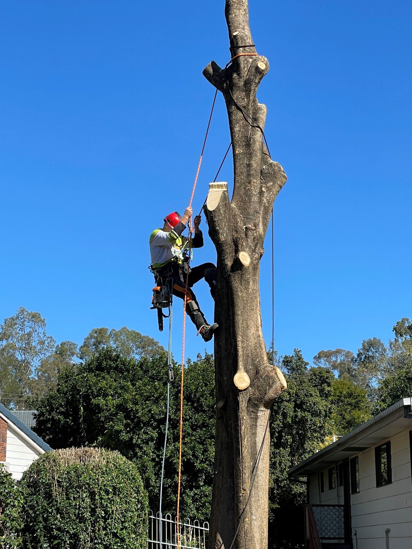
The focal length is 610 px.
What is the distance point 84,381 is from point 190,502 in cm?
702

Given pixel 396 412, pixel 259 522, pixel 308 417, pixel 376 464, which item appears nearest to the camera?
pixel 259 522

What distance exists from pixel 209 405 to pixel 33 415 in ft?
29.8

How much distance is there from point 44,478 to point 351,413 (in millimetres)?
38658

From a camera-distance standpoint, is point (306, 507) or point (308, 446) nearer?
point (306, 507)

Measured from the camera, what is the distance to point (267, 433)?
17.7ft

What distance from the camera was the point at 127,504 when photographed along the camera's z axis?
35.5ft

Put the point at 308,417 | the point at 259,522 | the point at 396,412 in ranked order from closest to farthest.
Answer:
the point at 259,522
the point at 396,412
the point at 308,417

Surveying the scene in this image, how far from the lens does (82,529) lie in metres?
10.2

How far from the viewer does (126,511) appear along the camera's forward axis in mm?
10766

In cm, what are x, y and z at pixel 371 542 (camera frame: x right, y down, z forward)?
(365, 590, 1345)

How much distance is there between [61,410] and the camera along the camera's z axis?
70.6ft

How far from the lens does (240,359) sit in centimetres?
542

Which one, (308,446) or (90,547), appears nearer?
(90,547)

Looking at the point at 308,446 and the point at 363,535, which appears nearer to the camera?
the point at 363,535

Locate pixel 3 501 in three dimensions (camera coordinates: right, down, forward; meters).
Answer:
(-3.19, 3.58, 9.62)

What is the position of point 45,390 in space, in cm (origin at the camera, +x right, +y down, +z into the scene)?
(-1355, 977, 5144)

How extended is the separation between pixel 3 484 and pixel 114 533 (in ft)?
7.17

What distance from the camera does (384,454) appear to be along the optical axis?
13.1 m

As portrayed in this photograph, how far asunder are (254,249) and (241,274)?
287 millimetres

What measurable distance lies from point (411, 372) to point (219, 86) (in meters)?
20.3

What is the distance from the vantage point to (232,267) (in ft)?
18.7

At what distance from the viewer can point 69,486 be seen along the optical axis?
33.9 feet
